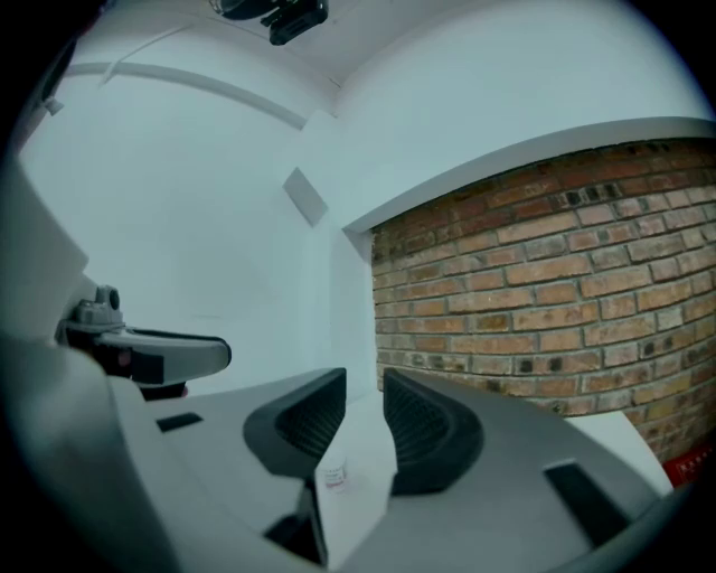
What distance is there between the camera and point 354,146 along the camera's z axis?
25.55 inches

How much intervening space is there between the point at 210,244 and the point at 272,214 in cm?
26.8

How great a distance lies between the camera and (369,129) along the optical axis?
58.6cm

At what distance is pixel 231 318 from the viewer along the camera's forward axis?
1.525 feet

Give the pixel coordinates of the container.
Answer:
(332, 476)

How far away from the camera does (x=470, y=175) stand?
14.54 inches

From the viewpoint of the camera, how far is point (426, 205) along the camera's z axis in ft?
1.829

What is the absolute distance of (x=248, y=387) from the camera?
0.453 meters

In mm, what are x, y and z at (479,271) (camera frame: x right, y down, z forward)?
(335, -42, 424)

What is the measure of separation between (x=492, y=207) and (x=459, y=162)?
0.173 metres

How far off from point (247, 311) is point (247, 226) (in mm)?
314

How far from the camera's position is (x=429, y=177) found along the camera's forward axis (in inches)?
15.65

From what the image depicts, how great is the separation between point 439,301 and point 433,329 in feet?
0.296

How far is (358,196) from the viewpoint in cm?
58.5

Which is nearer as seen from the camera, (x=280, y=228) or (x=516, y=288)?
(x=516, y=288)

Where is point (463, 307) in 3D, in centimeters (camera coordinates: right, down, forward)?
(29.5, 6.1, 44.4)

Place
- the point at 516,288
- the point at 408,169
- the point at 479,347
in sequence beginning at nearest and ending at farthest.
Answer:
the point at 516,288, the point at 479,347, the point at 408,169

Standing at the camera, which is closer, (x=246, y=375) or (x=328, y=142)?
(x=246, y=375)
